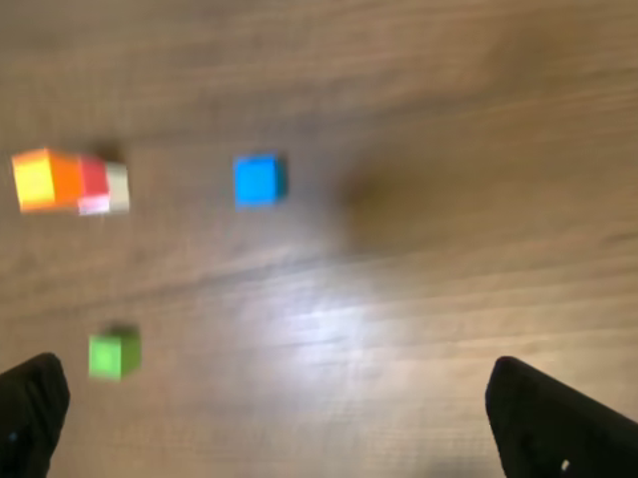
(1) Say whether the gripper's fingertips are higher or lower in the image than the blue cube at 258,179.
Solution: lower
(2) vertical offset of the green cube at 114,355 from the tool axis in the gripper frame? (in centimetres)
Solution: down 14.0
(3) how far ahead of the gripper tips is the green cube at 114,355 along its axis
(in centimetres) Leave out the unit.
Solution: 15.6
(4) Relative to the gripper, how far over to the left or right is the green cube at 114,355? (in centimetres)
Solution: left 11.7
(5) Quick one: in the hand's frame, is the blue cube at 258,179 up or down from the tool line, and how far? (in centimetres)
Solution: down 2.0
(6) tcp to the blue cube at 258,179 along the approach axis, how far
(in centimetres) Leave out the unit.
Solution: 18.5
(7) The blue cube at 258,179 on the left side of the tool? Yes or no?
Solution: yes
